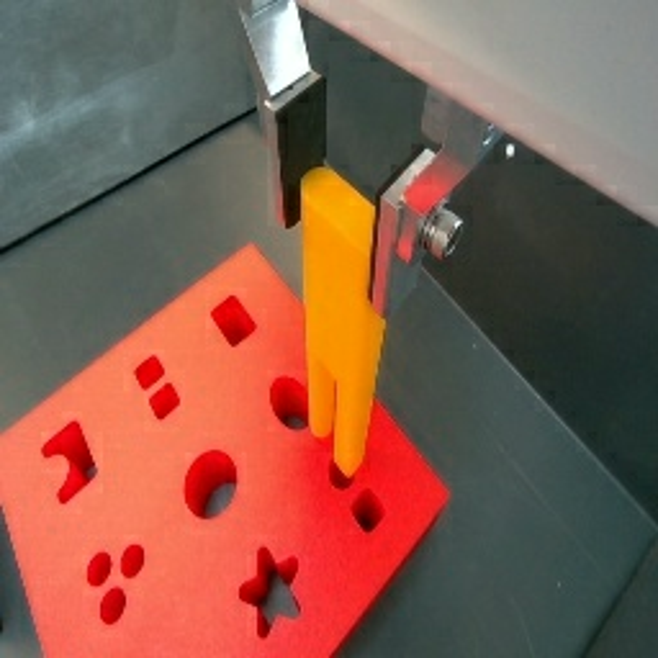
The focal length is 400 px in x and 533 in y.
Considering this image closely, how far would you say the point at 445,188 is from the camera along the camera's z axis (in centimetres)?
10.3

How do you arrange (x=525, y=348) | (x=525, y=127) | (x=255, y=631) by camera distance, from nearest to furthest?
(x=525, y=127)
(x=255, y=631)
(x=525, y=348)

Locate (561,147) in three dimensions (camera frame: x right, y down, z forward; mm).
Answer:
(39, -22, 65)

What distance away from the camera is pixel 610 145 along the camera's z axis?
5.9 centimetres

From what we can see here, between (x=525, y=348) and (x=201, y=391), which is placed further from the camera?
(x=525, y=348)

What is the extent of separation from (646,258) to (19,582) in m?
0.46

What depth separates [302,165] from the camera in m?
0.15

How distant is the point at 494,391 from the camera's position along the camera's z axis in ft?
1.15

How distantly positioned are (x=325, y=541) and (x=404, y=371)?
0.15 metres

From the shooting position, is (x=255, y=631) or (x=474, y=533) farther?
(x=474, y=533)

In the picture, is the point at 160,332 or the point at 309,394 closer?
the point at 309,394

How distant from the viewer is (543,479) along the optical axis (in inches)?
12.45

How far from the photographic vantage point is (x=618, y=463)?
31.0 cm

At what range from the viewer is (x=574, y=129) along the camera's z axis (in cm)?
6.2

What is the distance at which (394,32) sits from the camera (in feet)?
0.26

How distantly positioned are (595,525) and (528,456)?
5.7 centimetres

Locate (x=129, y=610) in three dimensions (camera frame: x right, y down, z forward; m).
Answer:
(-0.113, 0.125, 0.235)

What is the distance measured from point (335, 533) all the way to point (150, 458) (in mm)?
132

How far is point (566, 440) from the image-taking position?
12.98 inches

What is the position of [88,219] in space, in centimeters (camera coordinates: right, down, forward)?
(-26.4, -9.3, 45.1)

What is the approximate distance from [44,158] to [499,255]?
476mm

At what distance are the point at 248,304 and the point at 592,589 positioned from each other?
301mm

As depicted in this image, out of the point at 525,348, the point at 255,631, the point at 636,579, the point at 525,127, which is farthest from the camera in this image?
the point at 525,348
